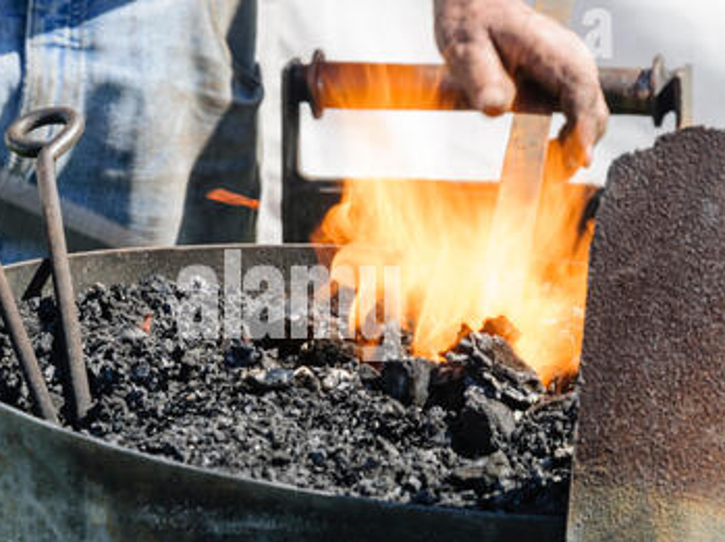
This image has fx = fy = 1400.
how long is the steel tool handle near (449, 96)
Report lengths in centimetres. Round it. Leave out the unit.
34

Could you estimate how far the steel tool handle near (449, 96) is from the camera? Report lengths in centimetres. Round it. Leave out the unit.
117

